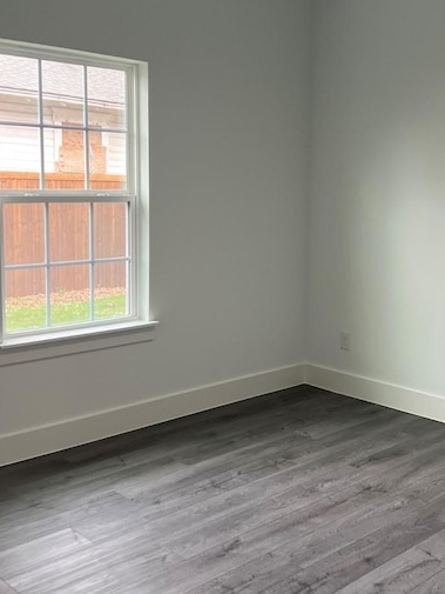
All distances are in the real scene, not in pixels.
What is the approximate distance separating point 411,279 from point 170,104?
1.84 m

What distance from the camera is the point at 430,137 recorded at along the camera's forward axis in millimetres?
4253

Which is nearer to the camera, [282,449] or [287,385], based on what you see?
[282,449]

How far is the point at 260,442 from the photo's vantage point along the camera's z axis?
13.2ft

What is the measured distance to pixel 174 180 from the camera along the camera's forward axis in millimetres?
4234

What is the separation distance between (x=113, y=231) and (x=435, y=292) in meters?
1.98

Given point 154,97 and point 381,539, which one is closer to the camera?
point 381,539

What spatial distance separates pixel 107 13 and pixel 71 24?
23 centimetres

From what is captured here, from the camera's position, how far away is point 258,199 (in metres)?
4.72

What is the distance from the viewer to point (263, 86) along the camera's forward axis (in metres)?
4.61

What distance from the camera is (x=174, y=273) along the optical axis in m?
4.33

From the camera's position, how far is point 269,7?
4551 mm

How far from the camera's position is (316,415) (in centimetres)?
449

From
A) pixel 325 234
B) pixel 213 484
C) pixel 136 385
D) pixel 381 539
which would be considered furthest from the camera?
pixel 325 234

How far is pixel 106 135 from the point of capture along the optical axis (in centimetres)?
400

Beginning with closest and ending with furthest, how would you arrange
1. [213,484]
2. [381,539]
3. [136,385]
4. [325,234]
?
[381,539]
[213,484]
[136,385]
[325,234]

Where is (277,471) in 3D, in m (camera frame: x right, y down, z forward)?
(0.28, 0.87, 3.64)

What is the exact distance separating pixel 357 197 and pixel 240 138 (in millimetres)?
890

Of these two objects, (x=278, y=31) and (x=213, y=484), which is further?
(x=278, y=31)

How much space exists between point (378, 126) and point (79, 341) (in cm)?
232

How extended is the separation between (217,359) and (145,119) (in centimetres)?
159

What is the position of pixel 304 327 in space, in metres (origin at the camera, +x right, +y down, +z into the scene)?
(0.60, 0.22, 5.19)

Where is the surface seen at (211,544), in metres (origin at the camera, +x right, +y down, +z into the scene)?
(-0.04, 0.99, 2.95)
